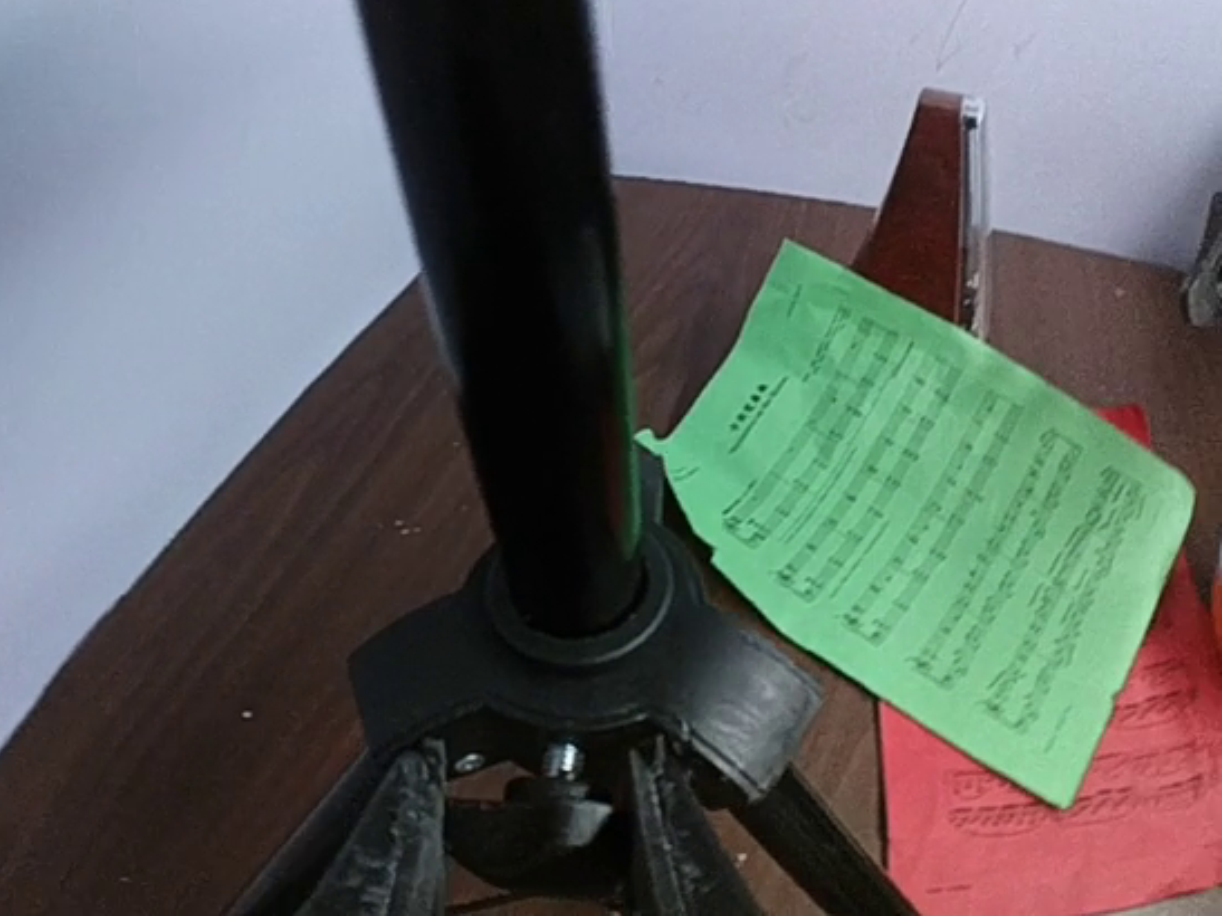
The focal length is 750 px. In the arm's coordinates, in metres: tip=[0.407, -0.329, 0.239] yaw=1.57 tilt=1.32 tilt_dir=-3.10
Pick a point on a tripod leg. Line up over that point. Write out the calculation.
Tripod leg: pixel (803, 836)
Spot straight below the gripper: (534, 784)
Offset right in the image ~ 0.035 m
Offset up in the image ~ -0.011 m
Image right, in the arm's axes = (cos(yaw), sin(yaw)) = (cos(1.57), sin(1.57)) = (0.001, 1.000)
Image up, in the arm's axes = (-sin(yaw), cos(yaw)) = (-1.000, 0.001)
Move = offset right * image right + offset up * image up = 0.035 * (0.001, 1.000) + (-0.011) * (-1.000, 0.001) = (0.011, 0.035) m
Target = tip + move = (0.407, -0.329) + (0.011, 0.035) = (0.418, -0.294) m
Distance to move = sqrt(0.011**2 + 0.035**2) = 0.037 m
Lined up before moving (within 0.02 m)? 0.037 >= 0.02, so no
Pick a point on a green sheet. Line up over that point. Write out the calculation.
Green sheet: pixel (932, 519)
Spot straight below the gripper: (534, 784)
Offset right in the image ~ 0.184 m
Offset up in the image ~ 0.203 m
Image right, in the arm's axes = (cos(yaw), sin(yaw)) = (cos(1.57), sin(1.57)) = (0.001, 1.000)
Image up, in the arm's axes = (-sin(yaw), cos(yaw)) = (-1.000, 0.001)
Move = offset right * image right + offset up * image up = 0.184 * (0.001, 1.000) + 0.203 * (-1.000, 0.001) = (-0.203, 0.184) m
Target = tip + move = (0.407, -0.329) + (-0.203, 0.184) = (0.204, -0.145) m
Distance to move = sqrt((-0.203)**2 + 0.184**2) = 0.274 m
Lined up before moving (within 0.02 m)? 0.274 >= 0.02, so no
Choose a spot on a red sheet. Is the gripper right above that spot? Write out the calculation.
Red sheet: pixel (977, 847)
Spot straight below the gripper: (534, 784)
Offset right in the image ~ 0.156 m
Offset up in the image ~ 0.029 m, ignoring height (the point only appears below the landing spot because of the viewpoint)
Image right, in the arm's axes = (cos(yaw), sin(yaw)) = (cos(1.57), sin(1.57)) = (0.001, 1.000)
Image up, in the arm's axes = (-sin(yaw), cos(yaw)) = (-1.000, 0.001)
Move = offset right * image right + offset up * image up = 0.156 * (0.001, 1.000) + 0.029 * (-1.000, 0.001) = (-0.029, 0.156) m
Target = tip + move = (0.407, -0.329) + (-0.029, 0.156) = (0.378, -0.173) m
Distance to move = sqrt((-0.029)**2 + 0.156**2) = 0.159 m
Lined up (within 0.02 m)? 0.159 >= 0.02, so no
